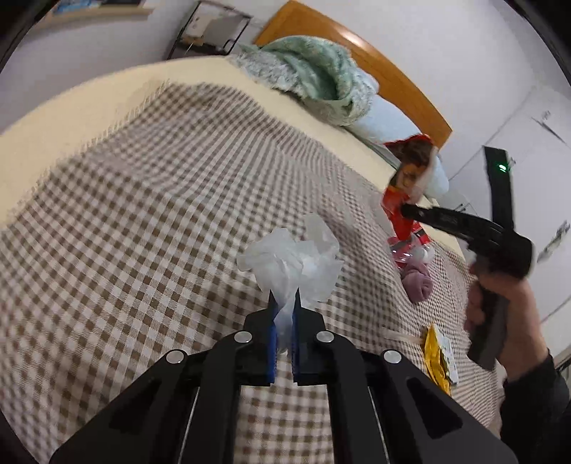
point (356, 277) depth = 280mm
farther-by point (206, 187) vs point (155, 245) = 64mm
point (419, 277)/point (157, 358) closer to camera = Point (157, 358)
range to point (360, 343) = 217mm
